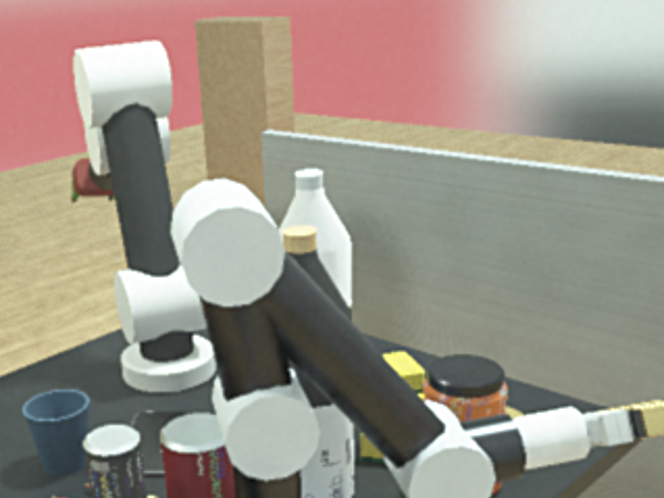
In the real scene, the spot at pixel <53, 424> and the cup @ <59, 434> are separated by 16 mm, point to point.
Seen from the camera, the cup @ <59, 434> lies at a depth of 972 mm.
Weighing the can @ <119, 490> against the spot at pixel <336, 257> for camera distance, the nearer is the can @ <119, 490>.
